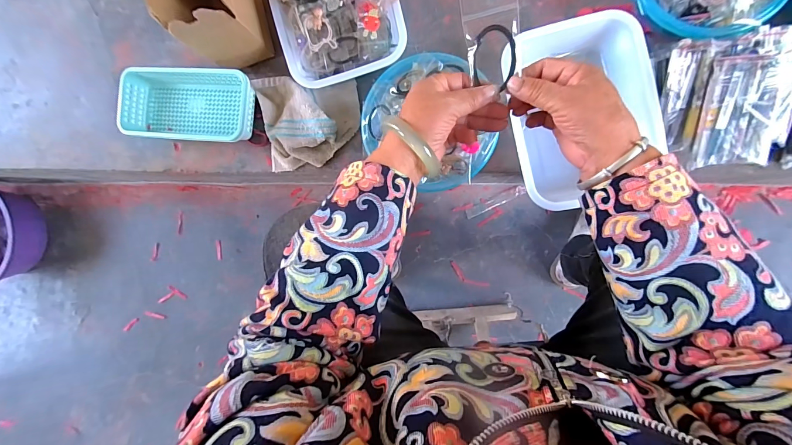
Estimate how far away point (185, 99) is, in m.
0.622
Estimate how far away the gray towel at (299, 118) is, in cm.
63.7
